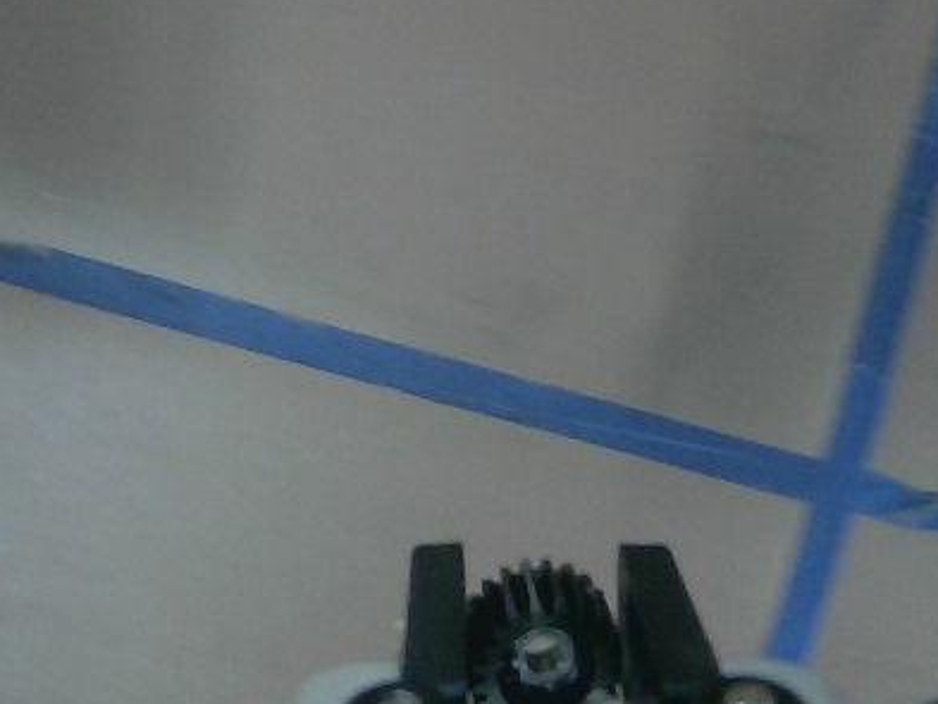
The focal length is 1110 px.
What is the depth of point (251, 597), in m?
0.243
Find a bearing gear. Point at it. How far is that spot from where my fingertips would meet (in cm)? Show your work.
Where the fingertips would meet: at (540, 614), depth ≈ 16.0 cm
Bearing gear: at (540, 626), depth ≈ 13.7 cm
Ahead = object depth - fingertip depth = 13.7 - 16.0 = -2.3 cm
Right of the fingertips ≈ -0.2 cm
Down from the fingertips ≈ -0.7 cm
Straight-line distance = √(ahead² + right² + down²) = √((-2.3)² + (-0.2)² + (-0.7)²) = 2.4 cm
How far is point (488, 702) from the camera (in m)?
0.112
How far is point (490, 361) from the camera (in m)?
0.237
